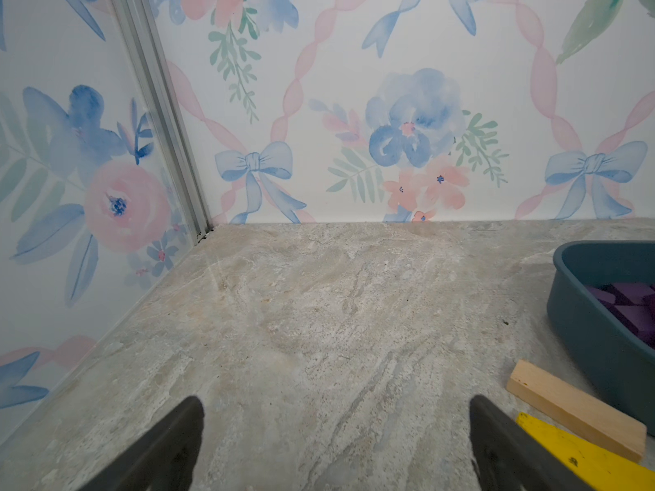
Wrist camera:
The gap between the jaw tips and the dark teal storage bin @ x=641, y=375 is about 20.8 cm.
